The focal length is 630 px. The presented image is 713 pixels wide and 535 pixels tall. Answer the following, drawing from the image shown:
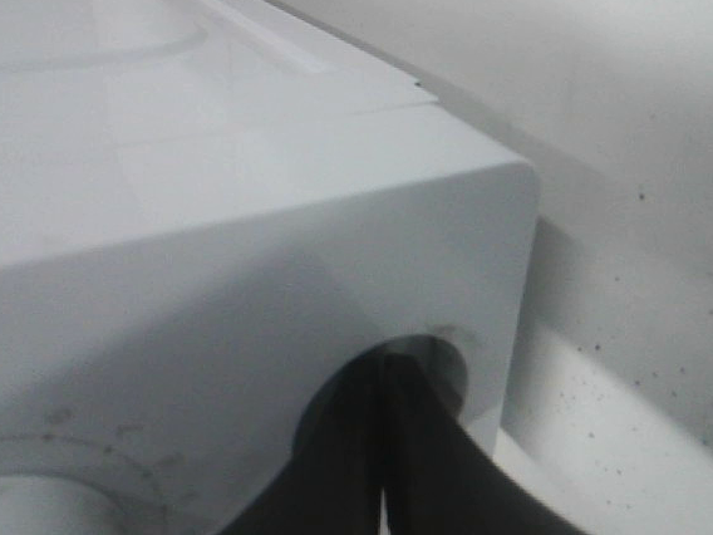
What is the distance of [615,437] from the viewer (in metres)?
0.124

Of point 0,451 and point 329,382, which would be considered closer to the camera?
point 0,451

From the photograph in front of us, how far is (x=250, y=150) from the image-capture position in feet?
0.312

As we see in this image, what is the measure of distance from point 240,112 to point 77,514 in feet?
0.214

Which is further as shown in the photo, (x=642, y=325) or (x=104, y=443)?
(x=642, y=325)

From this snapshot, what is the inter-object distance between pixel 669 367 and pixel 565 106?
0.163ft

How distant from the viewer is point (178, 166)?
0.089 metres

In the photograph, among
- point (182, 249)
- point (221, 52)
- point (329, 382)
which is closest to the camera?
point (182, 249)

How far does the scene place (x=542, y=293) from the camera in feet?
0.435

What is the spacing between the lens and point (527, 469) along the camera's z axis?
152 mm

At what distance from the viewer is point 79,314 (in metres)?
0.074

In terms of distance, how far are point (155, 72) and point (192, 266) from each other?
6.2 cm

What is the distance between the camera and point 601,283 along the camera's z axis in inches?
4.62

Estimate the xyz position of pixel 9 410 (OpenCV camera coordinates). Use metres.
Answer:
(-0.041, 0.017, 0.076)

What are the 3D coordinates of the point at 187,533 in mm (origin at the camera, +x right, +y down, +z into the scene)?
(-26, 41, 100)

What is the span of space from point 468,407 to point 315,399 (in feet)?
0.115

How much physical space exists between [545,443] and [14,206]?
4.60 inches

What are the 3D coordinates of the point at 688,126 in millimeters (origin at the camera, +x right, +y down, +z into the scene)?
(50, -21, 94)

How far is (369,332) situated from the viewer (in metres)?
0.098

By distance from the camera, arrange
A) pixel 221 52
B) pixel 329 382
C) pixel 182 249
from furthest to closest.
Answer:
pixel 221 52 → pixel 329 382 → pixel 182 249

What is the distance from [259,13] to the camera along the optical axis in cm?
17.7

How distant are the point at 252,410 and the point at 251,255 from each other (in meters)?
0.026

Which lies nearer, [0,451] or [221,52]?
[0,451]
